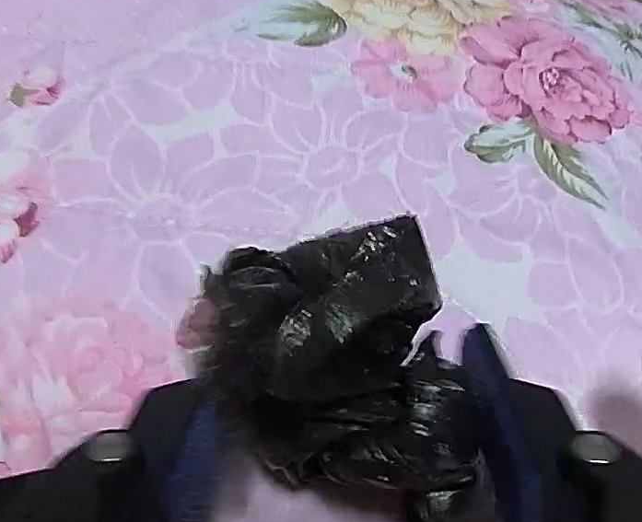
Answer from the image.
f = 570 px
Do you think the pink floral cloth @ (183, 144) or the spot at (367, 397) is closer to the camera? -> the spot at (367, 397)
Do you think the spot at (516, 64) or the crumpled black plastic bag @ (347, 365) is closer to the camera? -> the crumpled black plastic bag @ (347, 365)
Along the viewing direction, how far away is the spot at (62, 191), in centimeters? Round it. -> 15 cm
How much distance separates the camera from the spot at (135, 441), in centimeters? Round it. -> 8 cm
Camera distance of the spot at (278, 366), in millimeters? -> 101 mm
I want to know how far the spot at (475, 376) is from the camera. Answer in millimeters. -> 106 mm
